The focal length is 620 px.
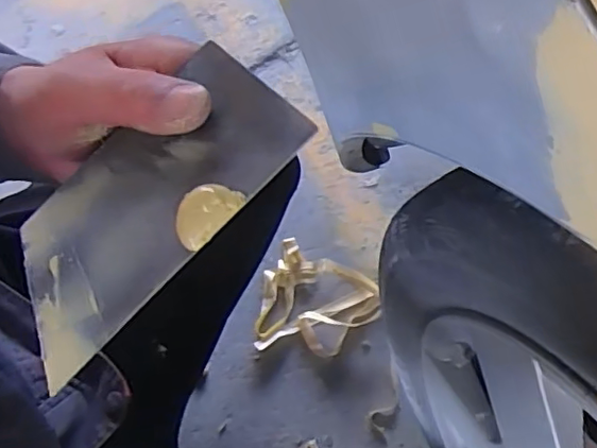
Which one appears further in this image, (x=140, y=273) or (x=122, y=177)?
(x=122, y=177)

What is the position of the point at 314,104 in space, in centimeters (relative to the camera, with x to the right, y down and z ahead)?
(2.5, -17.9, 92.3)

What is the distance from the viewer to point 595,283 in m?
0.307

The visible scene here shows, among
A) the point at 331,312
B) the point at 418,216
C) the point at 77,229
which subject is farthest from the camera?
the point at 331,312

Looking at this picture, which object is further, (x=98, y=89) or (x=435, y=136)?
(x=435, y=136)

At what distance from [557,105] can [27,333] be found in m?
0.426

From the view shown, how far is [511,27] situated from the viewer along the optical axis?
21.0 cm

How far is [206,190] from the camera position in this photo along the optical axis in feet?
0.705

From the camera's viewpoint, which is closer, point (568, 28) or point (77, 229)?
point (568, 28)

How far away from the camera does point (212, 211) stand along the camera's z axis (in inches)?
8.39

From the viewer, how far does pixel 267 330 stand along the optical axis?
0.814m

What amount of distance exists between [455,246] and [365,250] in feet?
1.482

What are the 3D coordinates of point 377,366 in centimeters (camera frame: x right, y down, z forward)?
(10.5, 18.9, 81.4)

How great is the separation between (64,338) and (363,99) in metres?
0.205

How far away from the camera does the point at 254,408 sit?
0.794 meters

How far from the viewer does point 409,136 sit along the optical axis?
0.312 metres

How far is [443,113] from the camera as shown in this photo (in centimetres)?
26.4

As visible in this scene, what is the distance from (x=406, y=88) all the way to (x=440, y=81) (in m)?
0.033

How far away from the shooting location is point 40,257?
24.6 centimetres

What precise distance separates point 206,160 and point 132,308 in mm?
60

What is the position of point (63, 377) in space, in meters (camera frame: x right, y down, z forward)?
(-0.083, 0.054, 0.218)

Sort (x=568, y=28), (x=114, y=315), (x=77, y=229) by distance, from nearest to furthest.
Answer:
(x=568, y=28) < (x=114, y=315) < (x=77, y=229)

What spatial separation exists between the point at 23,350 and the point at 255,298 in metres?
0.395
